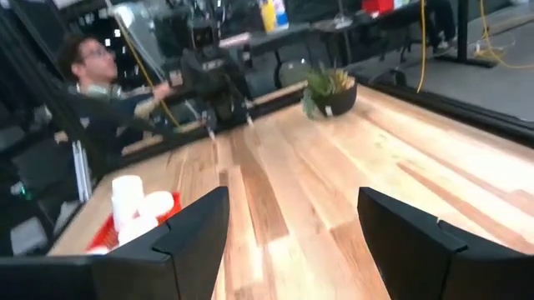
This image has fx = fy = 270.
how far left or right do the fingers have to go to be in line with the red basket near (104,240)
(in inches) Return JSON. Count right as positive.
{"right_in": -9.6}
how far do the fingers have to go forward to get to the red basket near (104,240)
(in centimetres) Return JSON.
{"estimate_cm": 21.3}
